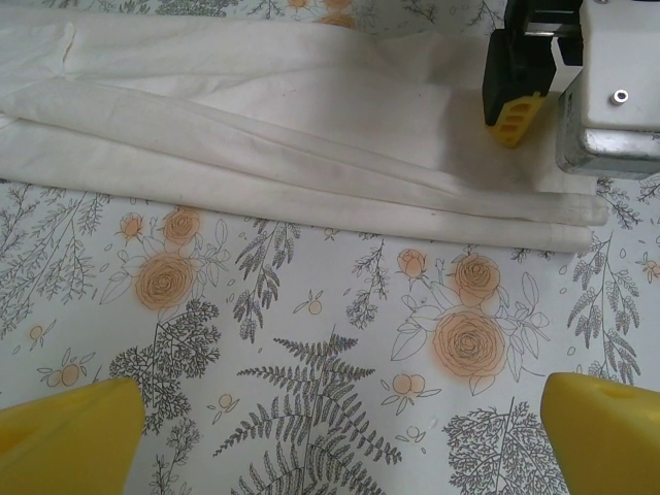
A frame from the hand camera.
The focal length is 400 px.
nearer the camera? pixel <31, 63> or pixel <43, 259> pixel <43, 259>
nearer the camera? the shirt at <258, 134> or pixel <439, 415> pixel <439, 415>
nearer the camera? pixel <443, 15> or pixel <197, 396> pixel <197, 396>
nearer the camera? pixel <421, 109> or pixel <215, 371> pixel <215, 371>
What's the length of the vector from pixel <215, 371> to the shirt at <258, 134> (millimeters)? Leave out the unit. 167
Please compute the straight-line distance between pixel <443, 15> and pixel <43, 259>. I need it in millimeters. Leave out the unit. 372
